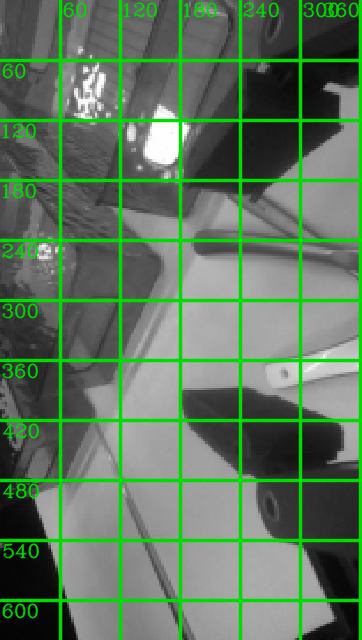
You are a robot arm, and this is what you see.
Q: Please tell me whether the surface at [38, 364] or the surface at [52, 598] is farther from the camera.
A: surface at [52, 598]
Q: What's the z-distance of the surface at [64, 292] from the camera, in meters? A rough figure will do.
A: 0.41
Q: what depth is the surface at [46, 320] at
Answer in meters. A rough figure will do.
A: 0.38
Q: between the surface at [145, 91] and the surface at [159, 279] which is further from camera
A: surface at [159, 279]
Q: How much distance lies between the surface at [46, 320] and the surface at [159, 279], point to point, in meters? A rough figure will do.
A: 0.18
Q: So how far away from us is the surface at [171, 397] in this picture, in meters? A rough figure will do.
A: 0.28
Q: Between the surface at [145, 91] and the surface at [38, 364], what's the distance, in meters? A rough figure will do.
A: 0.26
